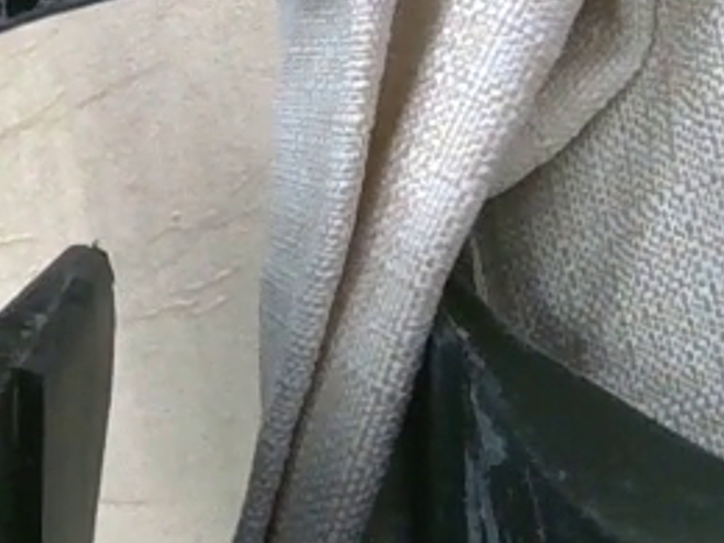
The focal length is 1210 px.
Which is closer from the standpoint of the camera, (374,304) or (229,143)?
(374,304)

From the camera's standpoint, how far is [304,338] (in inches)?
4.61

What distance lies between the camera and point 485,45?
4.45 inches

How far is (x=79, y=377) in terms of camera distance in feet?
0.387

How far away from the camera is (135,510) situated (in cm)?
21.9

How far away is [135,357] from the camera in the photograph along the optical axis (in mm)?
219

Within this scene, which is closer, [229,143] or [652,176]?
[652,176]

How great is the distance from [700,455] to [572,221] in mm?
48

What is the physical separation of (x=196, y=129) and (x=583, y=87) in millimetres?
95

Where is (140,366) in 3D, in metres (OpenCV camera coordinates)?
(-0.040, 0.017, 0.218)

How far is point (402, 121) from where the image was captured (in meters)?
0.116

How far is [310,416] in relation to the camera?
120 millimetres

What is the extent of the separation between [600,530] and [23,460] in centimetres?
4.7

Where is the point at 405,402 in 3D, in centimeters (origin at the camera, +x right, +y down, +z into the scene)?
(0.4, 1.2, 11.8)

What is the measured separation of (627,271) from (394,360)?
0.094 ft

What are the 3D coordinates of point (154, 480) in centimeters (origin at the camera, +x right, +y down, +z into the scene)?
(-3.7, 3.6, 21.5)

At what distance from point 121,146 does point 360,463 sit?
12.2 cm

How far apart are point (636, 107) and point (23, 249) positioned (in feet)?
0.541

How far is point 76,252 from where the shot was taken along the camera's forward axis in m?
0.139

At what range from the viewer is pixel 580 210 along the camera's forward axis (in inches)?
5.20
